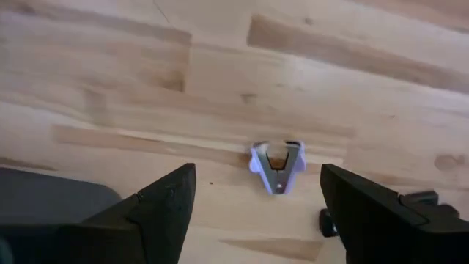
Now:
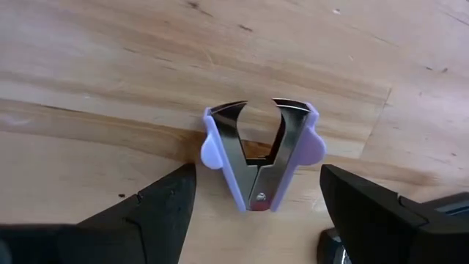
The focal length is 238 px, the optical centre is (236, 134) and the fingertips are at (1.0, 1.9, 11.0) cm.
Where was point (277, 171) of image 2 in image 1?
[286, 174]
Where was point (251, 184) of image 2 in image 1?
[274, 180]
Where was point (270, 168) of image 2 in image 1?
[282, 173]
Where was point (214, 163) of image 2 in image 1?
[255, 169]
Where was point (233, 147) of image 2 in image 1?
[264, 162]
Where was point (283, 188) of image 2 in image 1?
[291, 182]
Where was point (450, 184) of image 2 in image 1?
[415, 184]
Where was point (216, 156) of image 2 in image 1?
[256, 166]
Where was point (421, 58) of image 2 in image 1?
[375, 111]
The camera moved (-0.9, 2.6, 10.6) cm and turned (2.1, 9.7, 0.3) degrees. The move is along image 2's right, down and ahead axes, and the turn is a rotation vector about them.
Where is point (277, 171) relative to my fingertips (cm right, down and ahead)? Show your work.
In image 1: (286, 174)
Lens distortion: small
With the camera's turn undone = (286, 174) rotated by (-2.1, -9.7, -0.3) degrees = (245, 182)
Parallax in x = 245 − 277 = -32 px
Pixels from centre = 245 − 236 = 9 px
Depth = (focal length × move right − pixels from centre × move ahead) / parallax = (238 × (-0.9) − 9 × 10.6) / (-32) = (-214.2 − 95.4) / (-32) = -309.6 / (-32) = 9.7 cm
Right of the camera = (x − centre x) × depth / focal length = (277 − 236) × 9.7 / 238 = 1.7 cm
Down from the camera = (y − centre y) × depth / focal length = (171 − 134) × 9.7 / 238 = 1.5 cm
Offset = (right, down, depth) − fingertips = (1.7, 1.5, 9.7) − (1.0, 1.9, 11.0) = (0.7, -0.4, -1.3) cm
Between the fingers? yes
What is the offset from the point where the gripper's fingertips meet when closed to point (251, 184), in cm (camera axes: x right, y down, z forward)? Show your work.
In image 1: (274, 180)
Lens distortion: small, but the point shifts too little to triangulate reliably
Depth by eye ≈ 10.5 cm
Right of the camera = (x − centre x) × depth / focal length = (251 − 236) × 10.5 / 238 = 0.7 cm
Down from the camera = (y − centre y) × depth / focal length = (184 − 134) × 10.5 / 238 = 2.2 cm
Offset = (right, down, depth) − fingertips = (0.7, 2.2, 10.5) − (1.0, 1.9, 11.0) = (-0.3, 0.3, -0.5) cm
Between the fingers? yes
